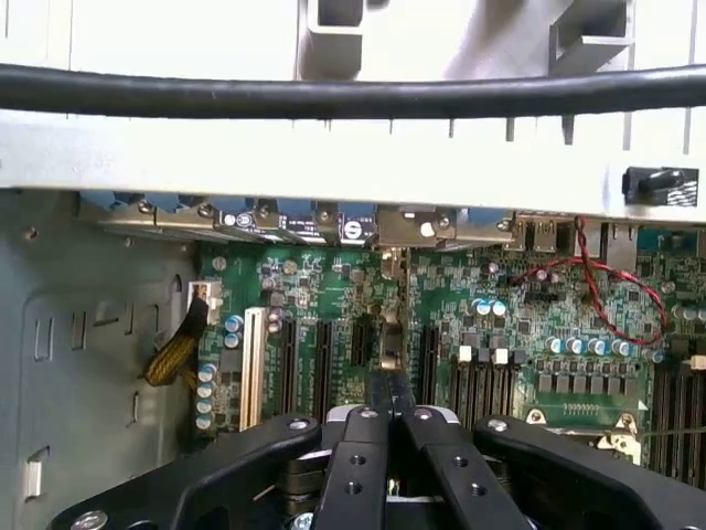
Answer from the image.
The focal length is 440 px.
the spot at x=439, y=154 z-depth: 11 cm
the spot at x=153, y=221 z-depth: 15 cm
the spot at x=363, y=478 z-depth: 8 cm
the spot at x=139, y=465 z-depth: 21 cm
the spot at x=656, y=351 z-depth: 25 cm
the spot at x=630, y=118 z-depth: 28 cm
